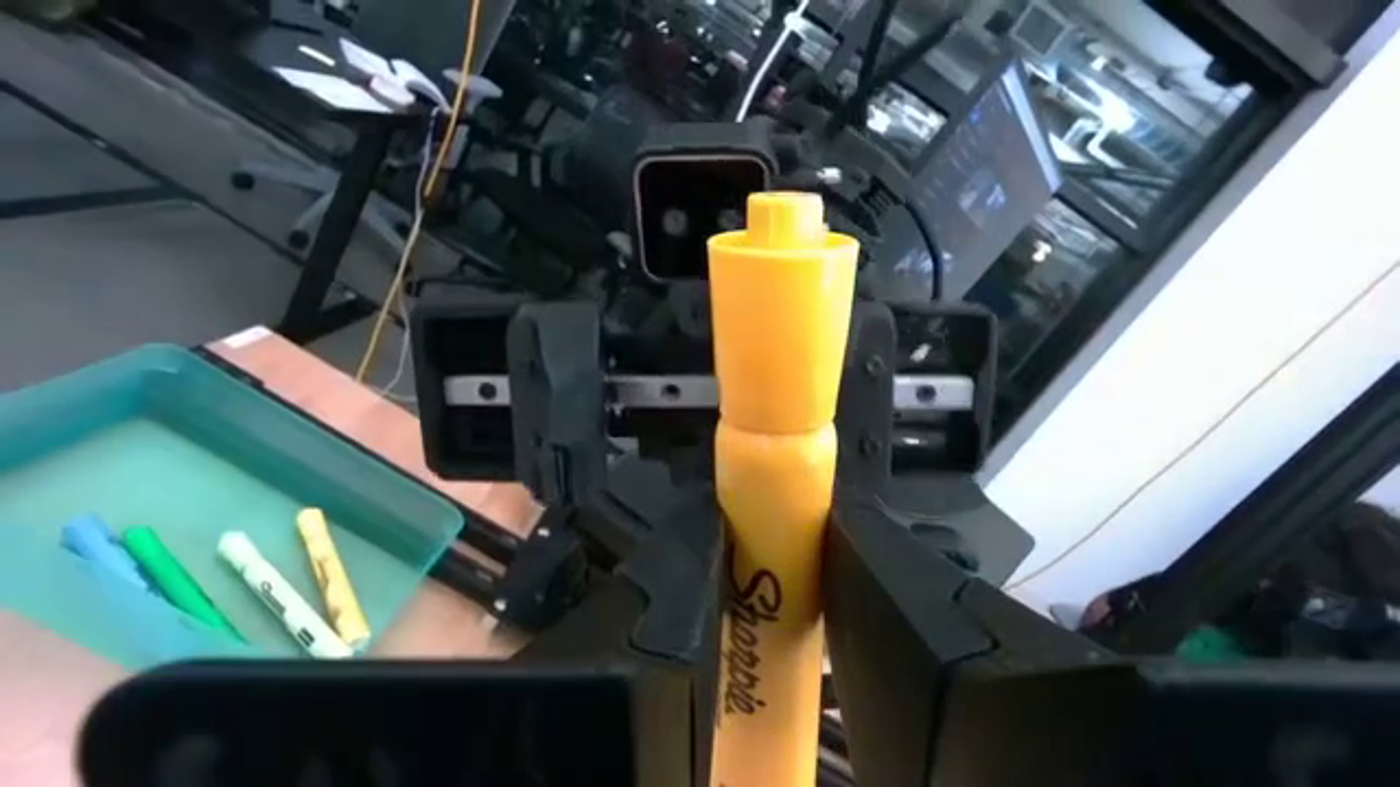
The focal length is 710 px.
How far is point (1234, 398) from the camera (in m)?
2.60
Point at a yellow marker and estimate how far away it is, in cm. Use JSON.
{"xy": [337, 591], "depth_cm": 47.8}
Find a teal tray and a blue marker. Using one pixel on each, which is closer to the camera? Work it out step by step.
Teal tray: at (147, 444), depth ≈ 49.8 cm
Blue marker: at (90, 532), depth ≈ 42.2 cm
Comparison: 42.2 < 49.8
Closer to the camera: blue marker
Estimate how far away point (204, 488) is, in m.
0.50
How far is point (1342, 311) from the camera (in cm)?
244.7
